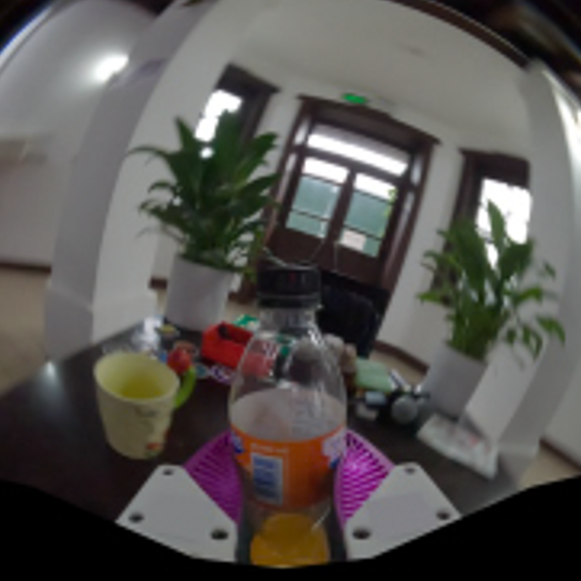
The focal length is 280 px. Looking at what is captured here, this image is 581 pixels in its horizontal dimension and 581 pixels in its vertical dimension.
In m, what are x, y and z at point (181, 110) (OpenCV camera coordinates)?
(-0.562, -0.966, 1.167)

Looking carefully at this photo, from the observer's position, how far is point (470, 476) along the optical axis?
0.336 meters

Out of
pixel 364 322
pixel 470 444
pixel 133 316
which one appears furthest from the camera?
pixel 133 316

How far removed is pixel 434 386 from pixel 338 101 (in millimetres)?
3603

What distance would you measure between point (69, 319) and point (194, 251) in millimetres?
1018

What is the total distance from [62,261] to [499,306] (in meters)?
1.773

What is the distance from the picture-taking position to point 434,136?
9.191 feet

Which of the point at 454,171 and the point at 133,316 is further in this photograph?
the point at 454,171

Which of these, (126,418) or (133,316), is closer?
(126,418)

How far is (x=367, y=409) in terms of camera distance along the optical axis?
1.609 feet

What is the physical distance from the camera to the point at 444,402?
1.929ft

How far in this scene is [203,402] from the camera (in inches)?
15.30

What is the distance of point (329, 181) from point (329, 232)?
2.276ft

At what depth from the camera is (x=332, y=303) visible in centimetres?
106.5

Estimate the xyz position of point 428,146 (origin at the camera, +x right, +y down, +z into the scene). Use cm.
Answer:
(173.2, -185.5, 286.3)

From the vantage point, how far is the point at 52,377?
280mm

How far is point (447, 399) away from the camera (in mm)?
583
